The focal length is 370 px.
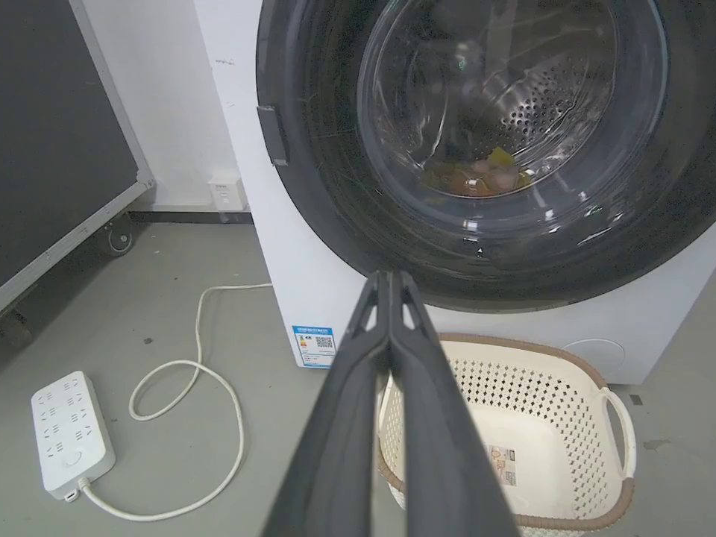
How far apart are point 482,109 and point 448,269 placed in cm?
19.5

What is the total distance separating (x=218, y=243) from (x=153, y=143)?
344 mm

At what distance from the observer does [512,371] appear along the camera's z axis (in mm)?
562

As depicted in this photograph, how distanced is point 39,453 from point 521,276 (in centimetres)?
81.3

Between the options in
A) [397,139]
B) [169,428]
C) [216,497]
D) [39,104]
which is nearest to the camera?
[397,139]

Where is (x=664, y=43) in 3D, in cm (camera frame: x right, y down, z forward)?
(27.7, -20.5, 28.9)

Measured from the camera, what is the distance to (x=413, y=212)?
463mm

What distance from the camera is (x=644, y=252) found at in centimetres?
37.9

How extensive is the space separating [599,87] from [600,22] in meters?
0.063

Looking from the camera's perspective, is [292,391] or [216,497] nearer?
[216,497]

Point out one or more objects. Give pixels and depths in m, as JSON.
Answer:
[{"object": "wheeled black case", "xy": [16, 148], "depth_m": 0.787}]

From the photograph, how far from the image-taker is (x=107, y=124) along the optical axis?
1.007 meters

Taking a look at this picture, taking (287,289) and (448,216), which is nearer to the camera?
(448,216)

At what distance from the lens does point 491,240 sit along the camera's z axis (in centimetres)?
44.5

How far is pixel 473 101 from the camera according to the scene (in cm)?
39.7

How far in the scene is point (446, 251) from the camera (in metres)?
0.453

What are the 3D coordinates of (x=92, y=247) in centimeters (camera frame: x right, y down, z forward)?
(-78.0, -6.3, 113.3)

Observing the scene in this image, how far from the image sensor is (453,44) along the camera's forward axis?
1.187 feet
